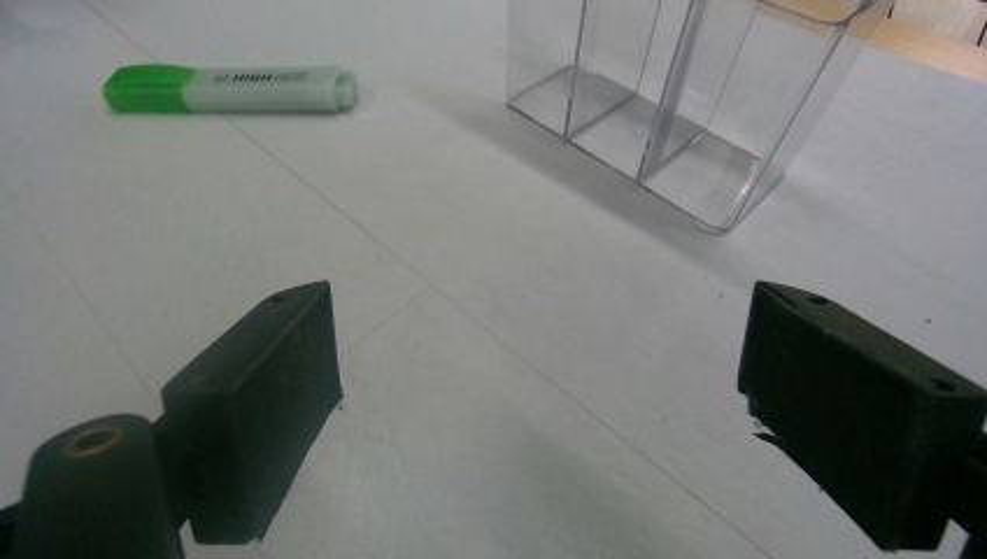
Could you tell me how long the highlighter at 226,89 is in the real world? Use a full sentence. Measured end to end, the highlighter at 226,89 is approximately 12.2 cm.
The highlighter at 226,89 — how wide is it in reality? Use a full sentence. To grasp the highlighter at 226,89, the gripper must open about 2.1 cm.
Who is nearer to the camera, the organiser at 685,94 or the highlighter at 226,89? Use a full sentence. Of the highlighter at 226,89 and the organiser at 685,94, the one nearer the lens is the organiser.
